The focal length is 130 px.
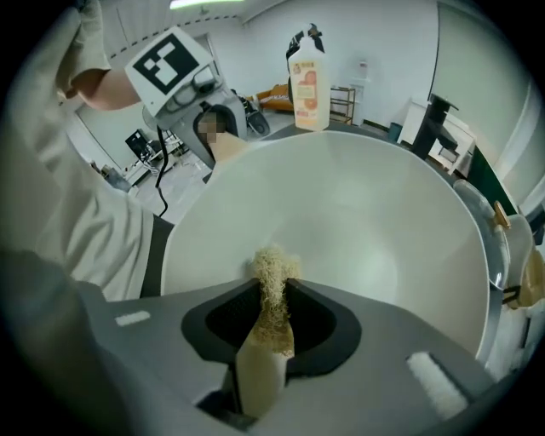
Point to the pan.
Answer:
(375, 213)

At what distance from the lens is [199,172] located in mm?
1910

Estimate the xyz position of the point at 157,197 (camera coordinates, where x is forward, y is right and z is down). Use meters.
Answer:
(1.821, -2.134, -0.324)

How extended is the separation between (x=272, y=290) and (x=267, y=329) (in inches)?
1.69

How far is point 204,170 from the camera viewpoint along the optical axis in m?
1.904

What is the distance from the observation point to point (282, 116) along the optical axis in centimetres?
256.8

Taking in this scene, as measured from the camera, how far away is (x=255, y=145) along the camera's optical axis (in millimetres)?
149

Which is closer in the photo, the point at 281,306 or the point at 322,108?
the point at 281,306

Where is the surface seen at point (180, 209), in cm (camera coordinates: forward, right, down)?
(160.2, -135.7, -9.8)

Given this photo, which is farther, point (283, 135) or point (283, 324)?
point (283, 135)

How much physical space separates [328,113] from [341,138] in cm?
25.6

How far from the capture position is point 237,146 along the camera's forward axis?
152 mm

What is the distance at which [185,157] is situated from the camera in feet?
7.450

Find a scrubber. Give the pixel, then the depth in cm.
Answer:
(272, 285), 9.7 cm

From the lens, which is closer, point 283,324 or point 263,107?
point 283,324

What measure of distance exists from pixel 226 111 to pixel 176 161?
3.026 metres

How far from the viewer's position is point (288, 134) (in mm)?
350

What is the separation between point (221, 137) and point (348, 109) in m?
2.575

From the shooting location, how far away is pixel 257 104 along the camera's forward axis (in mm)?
2678
